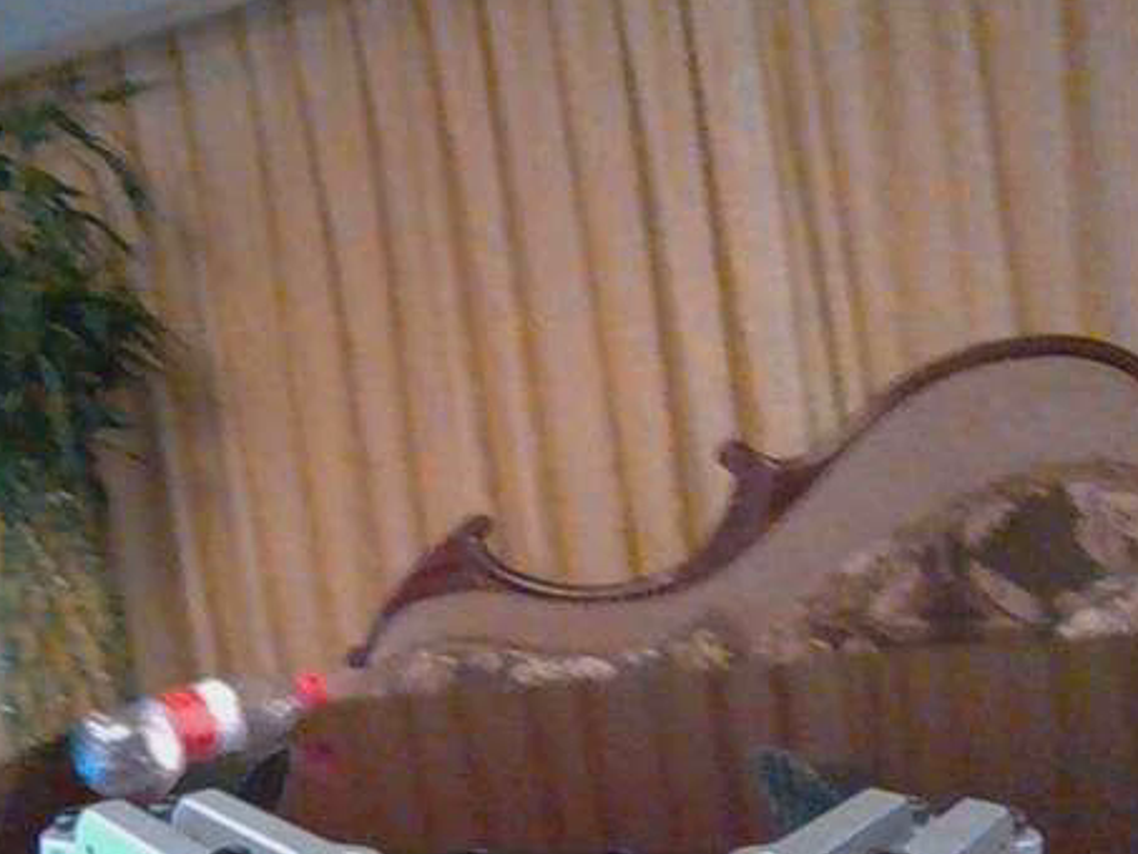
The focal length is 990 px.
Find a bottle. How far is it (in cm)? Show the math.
Position in the image: (131, 752)
Edge pixels: (75, 770), (328, 695)
Apparent size = sqrt((328 - 75)^2 + (770 - 695)^2) = 264 px
True size ≈ 21.2 cm
Distance = focal length * true size / apparent size = 990 * 21.2 / 264 = 79.5 cm
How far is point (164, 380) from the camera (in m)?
2.888
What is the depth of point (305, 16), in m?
2.654
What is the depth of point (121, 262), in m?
2.876
